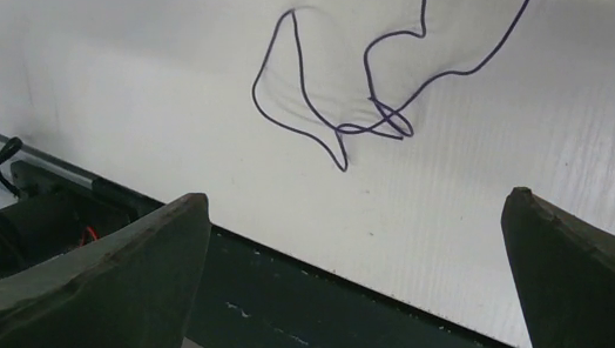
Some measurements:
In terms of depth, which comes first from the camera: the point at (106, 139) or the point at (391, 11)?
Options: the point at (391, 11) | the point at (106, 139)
the point at (391, 11)

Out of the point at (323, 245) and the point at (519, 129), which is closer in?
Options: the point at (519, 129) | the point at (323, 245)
the point at (519, 129)

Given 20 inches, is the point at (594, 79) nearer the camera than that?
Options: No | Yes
Yes

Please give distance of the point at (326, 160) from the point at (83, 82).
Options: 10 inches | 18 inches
10 inches

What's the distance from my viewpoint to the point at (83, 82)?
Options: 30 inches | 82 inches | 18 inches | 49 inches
18 inches

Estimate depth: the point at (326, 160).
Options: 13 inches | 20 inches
13 inches

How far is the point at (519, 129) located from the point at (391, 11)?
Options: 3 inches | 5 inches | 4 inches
4 inches

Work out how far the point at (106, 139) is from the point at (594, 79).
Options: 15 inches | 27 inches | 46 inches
15 inches

